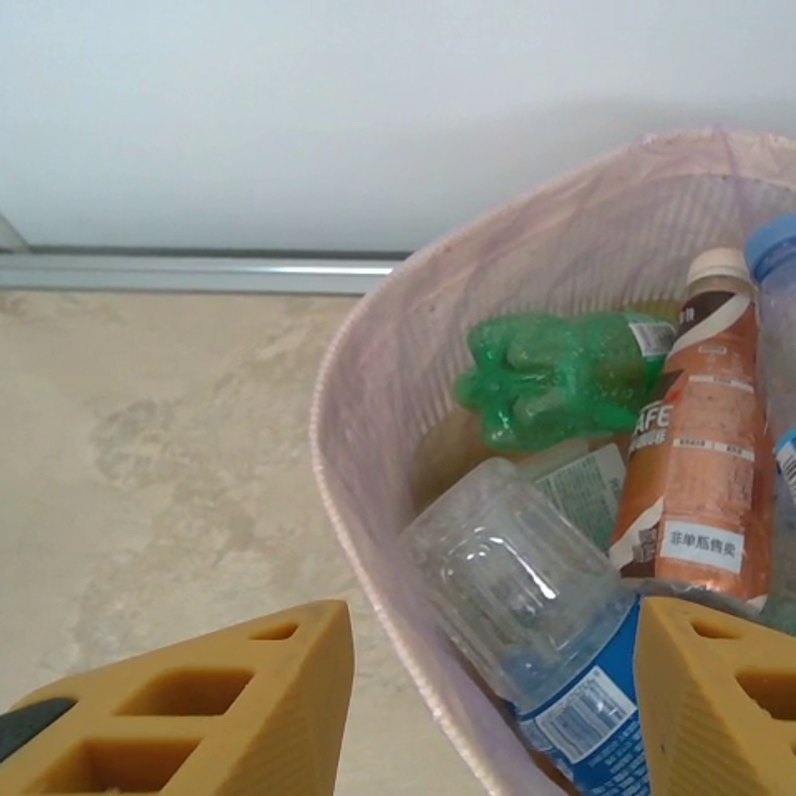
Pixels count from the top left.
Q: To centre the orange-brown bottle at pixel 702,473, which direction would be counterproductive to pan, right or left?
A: left
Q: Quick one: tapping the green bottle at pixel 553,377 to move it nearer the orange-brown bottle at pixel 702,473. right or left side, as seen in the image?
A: left
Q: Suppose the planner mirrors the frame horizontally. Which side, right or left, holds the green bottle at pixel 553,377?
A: left
